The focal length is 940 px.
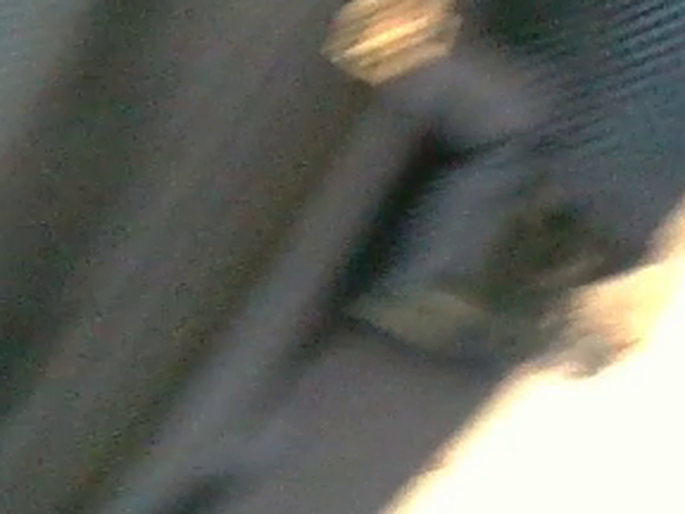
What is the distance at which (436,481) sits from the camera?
0.220m

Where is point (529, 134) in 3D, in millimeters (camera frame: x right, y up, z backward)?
(36, 24, -181)

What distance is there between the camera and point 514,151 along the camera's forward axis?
0.596 ft

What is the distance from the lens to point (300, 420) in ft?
0.626

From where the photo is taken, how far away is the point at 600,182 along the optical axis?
182 millimetres

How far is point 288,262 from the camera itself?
18.8 cm

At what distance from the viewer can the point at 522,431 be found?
0.221 m

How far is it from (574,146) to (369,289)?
4.9cm

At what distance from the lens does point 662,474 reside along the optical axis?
0.213m

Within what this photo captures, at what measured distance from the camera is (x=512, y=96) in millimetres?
180

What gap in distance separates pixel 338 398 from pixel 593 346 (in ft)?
0.223

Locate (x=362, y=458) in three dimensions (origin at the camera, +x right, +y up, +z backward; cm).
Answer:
(0.4, -4.2, -19.5)

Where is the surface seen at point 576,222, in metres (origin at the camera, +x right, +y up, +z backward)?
(0.046, 0.007, -0.183)

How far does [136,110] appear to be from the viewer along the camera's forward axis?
198mm
